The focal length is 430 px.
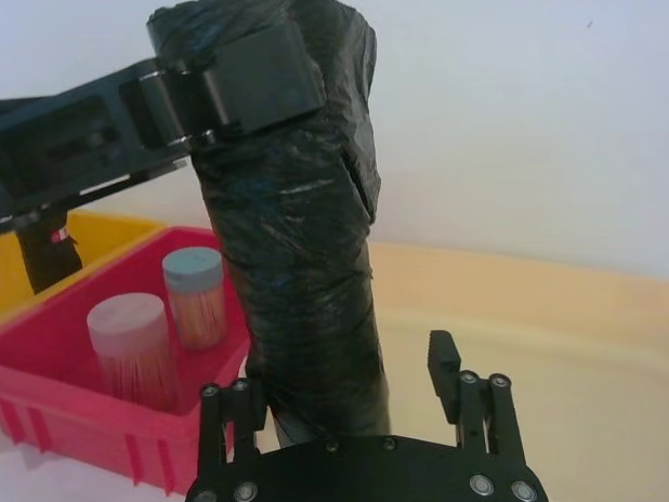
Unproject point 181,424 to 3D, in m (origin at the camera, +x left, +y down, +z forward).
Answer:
(0.082, 0.093, 0.226)

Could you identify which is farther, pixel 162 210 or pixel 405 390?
pixel 162 210

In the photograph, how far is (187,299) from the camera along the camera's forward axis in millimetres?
358

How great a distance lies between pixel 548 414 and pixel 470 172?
0.236 meters

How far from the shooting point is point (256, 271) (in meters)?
0.137

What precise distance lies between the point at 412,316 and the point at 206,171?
1.175ft

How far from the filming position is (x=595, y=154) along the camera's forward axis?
0.406 m

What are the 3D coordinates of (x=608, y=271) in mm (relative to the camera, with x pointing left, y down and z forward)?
(-284, 21, 440)

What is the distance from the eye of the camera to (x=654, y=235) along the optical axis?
421mm

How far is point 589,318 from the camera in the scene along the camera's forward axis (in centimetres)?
41.2

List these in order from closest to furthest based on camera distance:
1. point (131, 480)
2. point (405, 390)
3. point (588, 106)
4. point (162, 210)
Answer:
point (131, 480), point (405, 390), point (588, 106), point (162, 210)

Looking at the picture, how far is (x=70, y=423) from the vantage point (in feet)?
0.850

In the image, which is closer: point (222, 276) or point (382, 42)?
point (222, 276)

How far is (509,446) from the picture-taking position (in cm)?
12.4

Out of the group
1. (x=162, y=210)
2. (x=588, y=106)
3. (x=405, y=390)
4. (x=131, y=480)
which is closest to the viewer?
(x=131, y=480)

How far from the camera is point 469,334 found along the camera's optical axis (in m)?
0.428

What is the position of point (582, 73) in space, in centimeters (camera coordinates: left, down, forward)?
(-22.4, -16.1, 38.4)

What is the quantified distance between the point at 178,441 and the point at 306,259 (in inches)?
6.07

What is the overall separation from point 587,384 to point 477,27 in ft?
1.095

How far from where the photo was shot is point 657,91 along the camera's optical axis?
1.236ft

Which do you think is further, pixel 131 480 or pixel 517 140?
pixel 517 140

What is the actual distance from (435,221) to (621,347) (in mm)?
216

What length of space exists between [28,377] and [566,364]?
422mm
